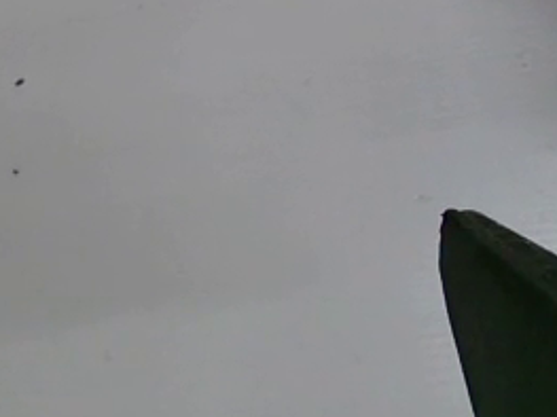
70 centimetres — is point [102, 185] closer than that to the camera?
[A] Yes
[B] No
[A]
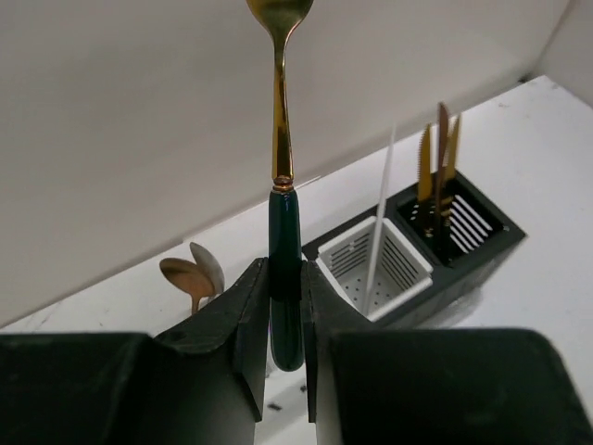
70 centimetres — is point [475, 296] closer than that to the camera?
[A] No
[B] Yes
[B]
